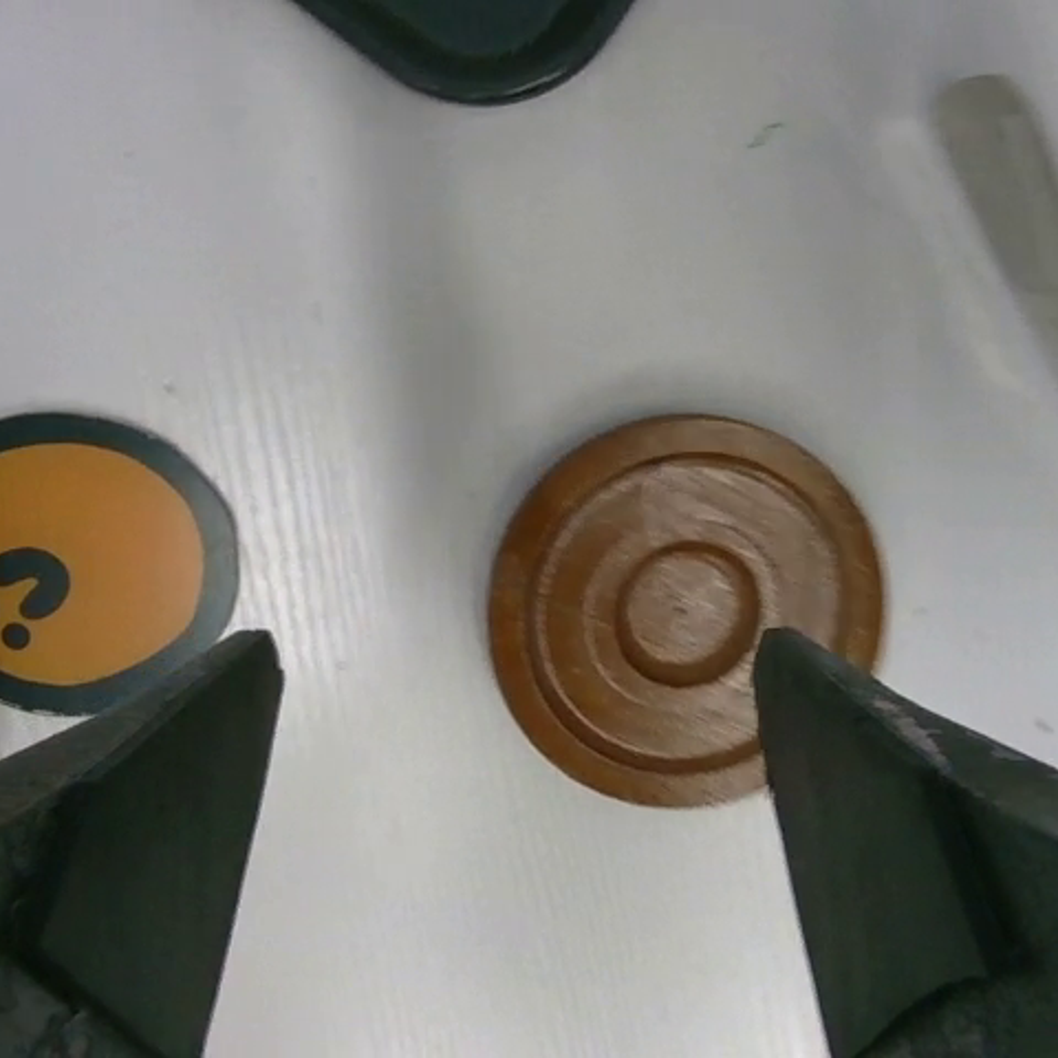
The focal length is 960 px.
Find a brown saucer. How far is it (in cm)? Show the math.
Location: (688, 541)
Endpoints: (543, 750), (812, 459)
Apparent size = √((812 - 543)² + (750 - 459)²) = 396 px
True size ≈ 10.6 cm
Depth = focal length · true size / apparent size = 960 · 10.6 / 396 = 25.7 cm
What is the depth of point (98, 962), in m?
0.09
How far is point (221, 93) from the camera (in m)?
0.23
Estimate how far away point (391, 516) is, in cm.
25.6
